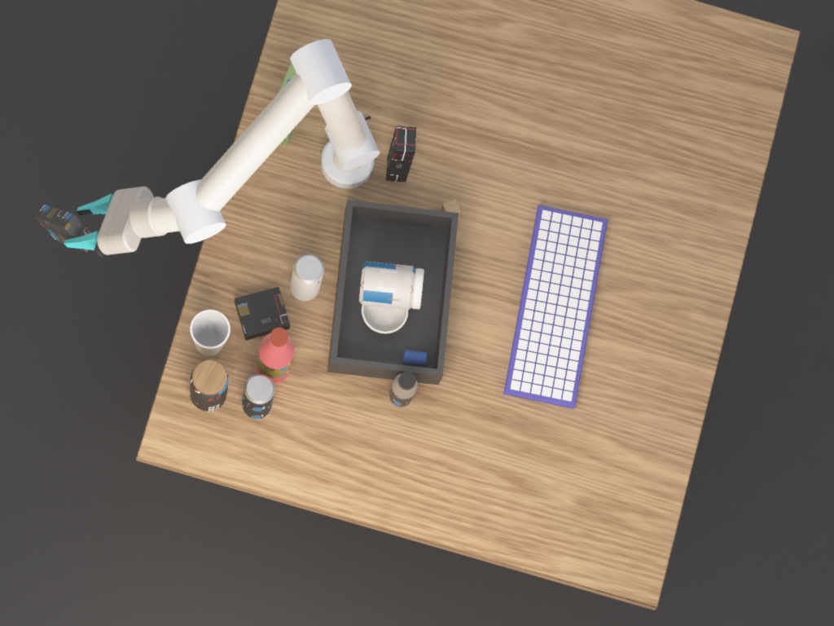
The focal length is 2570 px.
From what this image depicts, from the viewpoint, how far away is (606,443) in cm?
458.4

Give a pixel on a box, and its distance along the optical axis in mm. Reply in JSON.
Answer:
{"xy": [401, 153], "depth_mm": 4505}

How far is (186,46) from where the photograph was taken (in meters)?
5.340

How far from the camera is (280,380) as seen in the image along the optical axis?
178.68 inches

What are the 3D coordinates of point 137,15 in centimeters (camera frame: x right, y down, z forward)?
(-58.3, -62.0, 534.6)

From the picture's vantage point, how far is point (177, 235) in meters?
5.238

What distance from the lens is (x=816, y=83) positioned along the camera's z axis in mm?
5456

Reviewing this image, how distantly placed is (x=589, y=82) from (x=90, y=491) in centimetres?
128.8

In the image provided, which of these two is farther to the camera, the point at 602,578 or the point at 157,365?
the point at 157,365

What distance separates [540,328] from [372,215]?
36.3 centimetres

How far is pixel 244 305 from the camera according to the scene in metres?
4.554

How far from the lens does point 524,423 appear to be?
4578mm

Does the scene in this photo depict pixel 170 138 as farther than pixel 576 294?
Yes

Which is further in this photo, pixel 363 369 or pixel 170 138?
pixel 170 138

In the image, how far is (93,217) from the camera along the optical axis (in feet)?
17.161

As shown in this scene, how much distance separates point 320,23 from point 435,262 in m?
0.499

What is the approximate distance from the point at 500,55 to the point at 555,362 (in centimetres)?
59.2

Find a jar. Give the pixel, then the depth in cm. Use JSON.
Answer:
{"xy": [208, 385], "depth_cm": 439.6}

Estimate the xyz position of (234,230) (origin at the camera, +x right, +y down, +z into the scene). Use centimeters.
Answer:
(-32.9, -14.9, 461.4)
